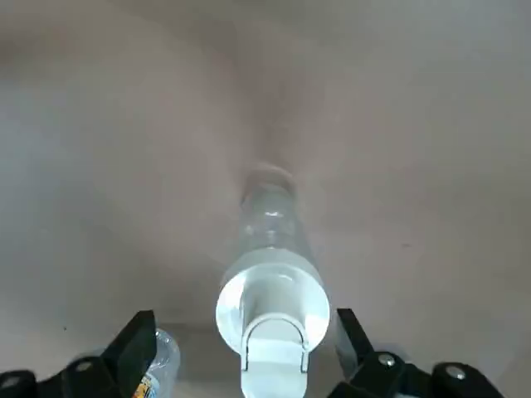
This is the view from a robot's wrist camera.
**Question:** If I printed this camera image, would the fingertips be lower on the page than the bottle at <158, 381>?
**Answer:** No.

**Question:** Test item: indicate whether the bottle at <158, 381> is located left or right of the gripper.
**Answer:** Left.

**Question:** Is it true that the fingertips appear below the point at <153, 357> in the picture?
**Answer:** No.

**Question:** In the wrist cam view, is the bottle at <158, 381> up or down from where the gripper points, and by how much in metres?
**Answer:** Down by 0.192 m.

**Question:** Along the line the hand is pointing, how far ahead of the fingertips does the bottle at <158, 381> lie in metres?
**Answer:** Around 0.211 m.

